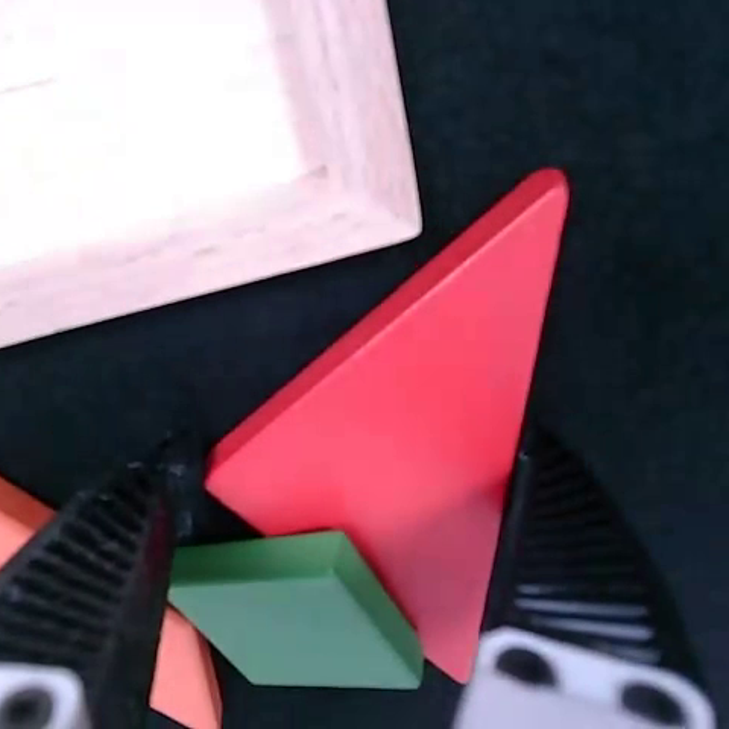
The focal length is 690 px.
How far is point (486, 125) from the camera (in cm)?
9.6
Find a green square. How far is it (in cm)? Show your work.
Location: (296, 605)
Opposite edges: (179, 610), (400, 610)
Size in the image = 400 - 179 = 221 px
Actual size ≈ 3.9 cm
Depth = focal length * actual size / size in the image = 690 * 3.9 / 221 = 12.2 cm
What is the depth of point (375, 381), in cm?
10.6
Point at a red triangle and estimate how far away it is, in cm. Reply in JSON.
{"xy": [424, 412], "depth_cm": 10.9}
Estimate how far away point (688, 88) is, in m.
0.093
